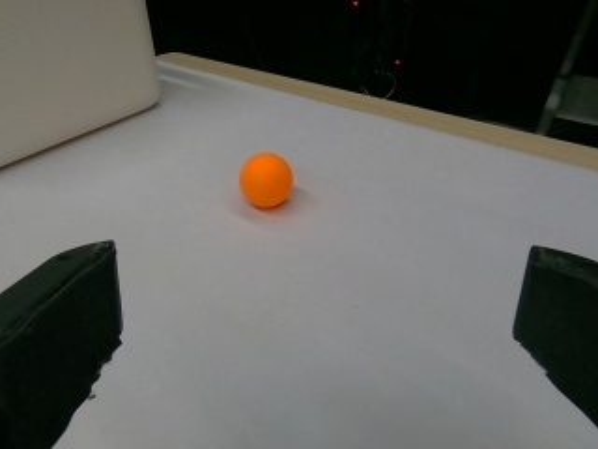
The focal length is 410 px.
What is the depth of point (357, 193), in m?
0.319
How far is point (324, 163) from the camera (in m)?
0.358
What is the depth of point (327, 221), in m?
0.292
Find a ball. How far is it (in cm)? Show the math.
Position in the image: (266, 178)
Edges: (266, 152), (266, 210)
Span in pixels = 210 - 152 = 58 px
Real span: about 4.2 cm
Distance from the camera = focal length * real span / span in pixels = 410 * 4.2 / 58 = 29.7 cm
